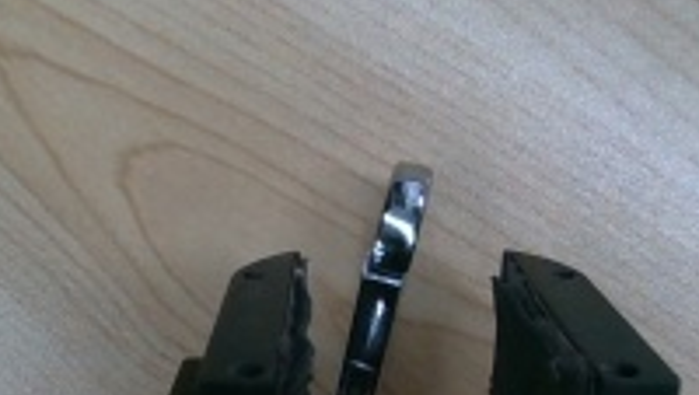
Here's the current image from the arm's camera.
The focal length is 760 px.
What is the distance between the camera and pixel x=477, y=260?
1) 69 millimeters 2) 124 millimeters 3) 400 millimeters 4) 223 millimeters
2) 124 millimeters
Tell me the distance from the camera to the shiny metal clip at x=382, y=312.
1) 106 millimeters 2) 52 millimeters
1) 106 millimeters
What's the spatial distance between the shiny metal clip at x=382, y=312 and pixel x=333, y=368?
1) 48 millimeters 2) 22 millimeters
2) 22 millimeters
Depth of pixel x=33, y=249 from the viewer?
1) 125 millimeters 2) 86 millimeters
1) 125 millimeters
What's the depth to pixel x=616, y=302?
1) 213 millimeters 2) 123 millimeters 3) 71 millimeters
2) 123 millimeters
